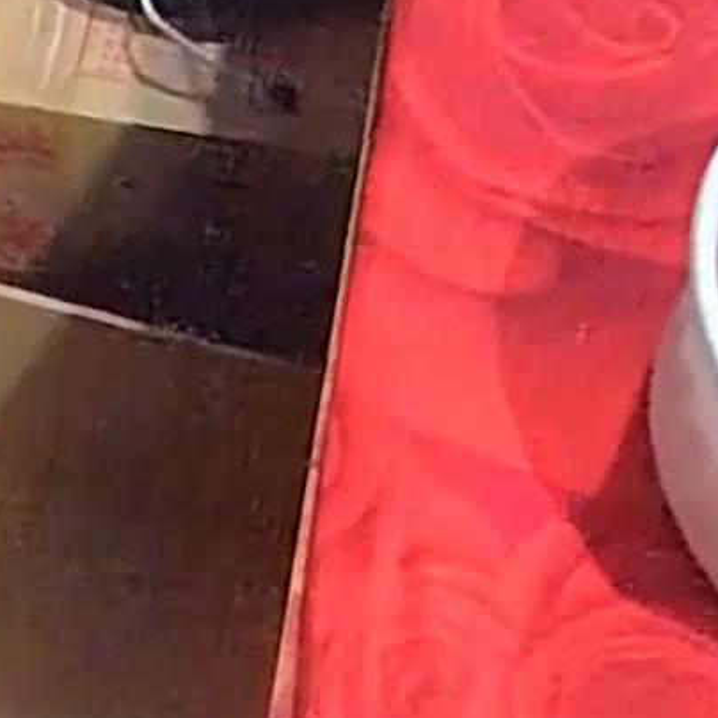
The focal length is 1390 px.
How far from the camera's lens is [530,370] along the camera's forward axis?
0.359 meters

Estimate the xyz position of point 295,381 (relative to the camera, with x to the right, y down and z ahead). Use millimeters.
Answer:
(-33, 12, 715)

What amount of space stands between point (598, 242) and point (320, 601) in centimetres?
12.9

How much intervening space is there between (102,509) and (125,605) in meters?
0.054

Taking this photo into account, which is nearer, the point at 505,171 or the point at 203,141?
the point at 505,171

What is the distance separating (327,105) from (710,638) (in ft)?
1.566

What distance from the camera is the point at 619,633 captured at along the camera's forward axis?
32.5cm

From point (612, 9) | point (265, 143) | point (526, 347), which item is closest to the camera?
point (526, 347)

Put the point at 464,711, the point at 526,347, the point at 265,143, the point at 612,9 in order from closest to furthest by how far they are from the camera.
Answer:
the point at 464,711 → the point at 526,347 → the point at 612,9 → the point at 265,143

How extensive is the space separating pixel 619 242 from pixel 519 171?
0.111ft

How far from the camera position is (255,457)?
2.395ft

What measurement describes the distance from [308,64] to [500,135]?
1.269 ft

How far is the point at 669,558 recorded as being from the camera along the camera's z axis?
1.116 ft

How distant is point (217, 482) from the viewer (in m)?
0.737

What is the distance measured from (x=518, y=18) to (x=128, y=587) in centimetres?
43.5

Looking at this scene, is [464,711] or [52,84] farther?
[52,84]

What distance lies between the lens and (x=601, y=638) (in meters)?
0.323

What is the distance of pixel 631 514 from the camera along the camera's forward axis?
342 millimetres

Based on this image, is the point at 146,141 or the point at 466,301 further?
the point at 146,141

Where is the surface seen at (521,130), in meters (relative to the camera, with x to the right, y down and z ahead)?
(0.045, -0.064, 0.398)

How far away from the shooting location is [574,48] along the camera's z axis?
412 mm

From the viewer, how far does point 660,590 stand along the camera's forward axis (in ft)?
1.097

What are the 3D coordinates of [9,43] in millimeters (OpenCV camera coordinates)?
(-195, -176, 771)
